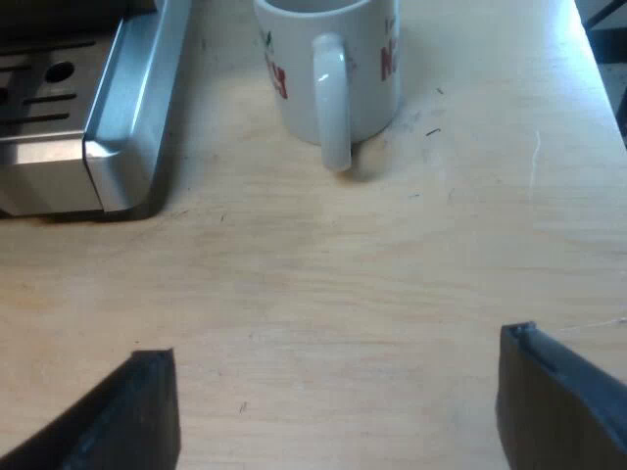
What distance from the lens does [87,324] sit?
326 mm

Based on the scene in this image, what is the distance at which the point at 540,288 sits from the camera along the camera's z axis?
305mm

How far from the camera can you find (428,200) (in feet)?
1.13

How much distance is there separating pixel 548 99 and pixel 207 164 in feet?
0.72

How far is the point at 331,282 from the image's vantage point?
0.32 meters

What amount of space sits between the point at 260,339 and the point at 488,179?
0.16 m

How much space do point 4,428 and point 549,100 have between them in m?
0.36

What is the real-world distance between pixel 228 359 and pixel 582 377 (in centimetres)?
23.6

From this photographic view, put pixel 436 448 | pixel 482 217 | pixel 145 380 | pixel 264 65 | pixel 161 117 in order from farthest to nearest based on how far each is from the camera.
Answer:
pixel 264 65 > pixel 161 117 > pixel 482 217 > pixel 436 448 > pixel 145 380

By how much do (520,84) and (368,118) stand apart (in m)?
0.11

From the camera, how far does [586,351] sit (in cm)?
28.5

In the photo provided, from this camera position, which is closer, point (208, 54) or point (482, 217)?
point (482, 217)

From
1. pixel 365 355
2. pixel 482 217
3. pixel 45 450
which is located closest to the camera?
pixel 45 450

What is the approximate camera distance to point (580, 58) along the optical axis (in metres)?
0.40

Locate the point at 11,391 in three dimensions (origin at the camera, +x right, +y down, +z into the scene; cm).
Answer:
(-15.9, 7.5, 30.9)

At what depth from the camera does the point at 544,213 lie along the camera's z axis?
33.0 centimetres

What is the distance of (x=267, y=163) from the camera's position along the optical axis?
37.7cm

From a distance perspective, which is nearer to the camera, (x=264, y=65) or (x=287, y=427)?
(x=287, y=427)

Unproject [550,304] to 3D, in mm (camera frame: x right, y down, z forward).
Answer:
(113, 29, 300)

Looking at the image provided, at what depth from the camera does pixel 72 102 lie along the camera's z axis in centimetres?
34.2

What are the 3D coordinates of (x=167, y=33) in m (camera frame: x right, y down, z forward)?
(-0.101, -0.138, 0.393)

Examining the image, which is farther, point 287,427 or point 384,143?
point 384,143

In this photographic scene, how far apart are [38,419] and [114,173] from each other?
132mm
